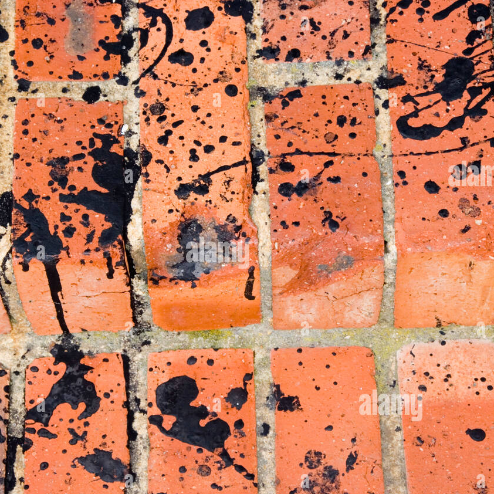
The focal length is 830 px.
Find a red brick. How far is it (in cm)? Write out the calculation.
Location: (325, 207)
Edges: (321, 86), (330, 327)
Size in the image = √((330 - 321)² + (327 - 86)²) = 241 px
Actual size ≈ 14.4 cm
Distance = focal length × actual size / size in the image = 830 × 14.4 / 241 = 49.6 cm
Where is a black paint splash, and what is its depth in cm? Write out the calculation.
Location: (192, 420)
Edges: (159, 385), (250, 479)
Size in the image = √((250 - 159)² + (479 - 385)²) = 131 px
Actual size ≈ 8.1 cm
Distance = focal length × actual size / size in the image = 830 × 8.1 / 131 = 51.3 cm
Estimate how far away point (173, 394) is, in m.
0.520
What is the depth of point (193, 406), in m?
0.520
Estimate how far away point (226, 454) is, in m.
0.516
